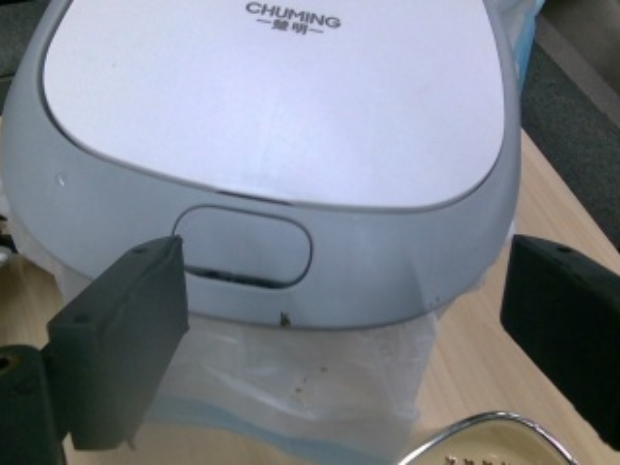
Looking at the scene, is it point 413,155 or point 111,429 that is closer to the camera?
point 111,429

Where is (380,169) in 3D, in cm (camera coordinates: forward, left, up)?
(14.0, -2.3, 2.1)

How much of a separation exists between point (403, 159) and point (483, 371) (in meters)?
0.296

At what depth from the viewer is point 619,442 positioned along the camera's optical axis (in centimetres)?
7.1

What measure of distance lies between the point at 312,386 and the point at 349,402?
14mm

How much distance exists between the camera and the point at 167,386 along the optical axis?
0.179m

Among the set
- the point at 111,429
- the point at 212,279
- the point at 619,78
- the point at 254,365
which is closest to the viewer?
the point at 111,429

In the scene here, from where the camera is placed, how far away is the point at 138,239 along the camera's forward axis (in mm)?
125

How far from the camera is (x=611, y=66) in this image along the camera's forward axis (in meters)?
1.574

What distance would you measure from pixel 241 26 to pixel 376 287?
109mm

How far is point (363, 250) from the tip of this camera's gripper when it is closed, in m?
0.020

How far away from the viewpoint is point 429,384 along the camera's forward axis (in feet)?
1.180

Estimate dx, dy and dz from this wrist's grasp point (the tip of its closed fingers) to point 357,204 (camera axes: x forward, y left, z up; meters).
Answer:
(0.021, -0.007, 0.017)

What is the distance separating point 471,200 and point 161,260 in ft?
0.339

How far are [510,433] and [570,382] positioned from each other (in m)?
0.185

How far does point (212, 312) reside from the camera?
12.2 cm

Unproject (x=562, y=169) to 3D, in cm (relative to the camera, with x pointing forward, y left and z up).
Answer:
(132.0, -79.4, 19.8)

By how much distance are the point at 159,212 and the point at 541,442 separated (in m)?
0.233

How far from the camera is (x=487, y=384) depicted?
36.5 cm

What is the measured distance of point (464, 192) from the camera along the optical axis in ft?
0.464

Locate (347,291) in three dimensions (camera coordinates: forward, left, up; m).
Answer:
(0.127, -0.011, -0.018)

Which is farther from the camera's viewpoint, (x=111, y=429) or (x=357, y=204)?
(x=357, y=204)

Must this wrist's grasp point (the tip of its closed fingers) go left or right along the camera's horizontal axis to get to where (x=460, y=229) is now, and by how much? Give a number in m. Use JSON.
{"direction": "right", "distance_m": 0.041}

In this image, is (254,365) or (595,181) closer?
(254,365)

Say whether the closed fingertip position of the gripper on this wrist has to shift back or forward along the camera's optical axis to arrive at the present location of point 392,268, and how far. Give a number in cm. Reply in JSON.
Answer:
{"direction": "forward", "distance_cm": 1.8}

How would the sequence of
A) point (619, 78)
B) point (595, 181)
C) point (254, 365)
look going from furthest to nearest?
1. point (619, 78)
2. point (595, 181)
3. point (254, 365)

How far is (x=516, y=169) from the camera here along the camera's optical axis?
0.155 m
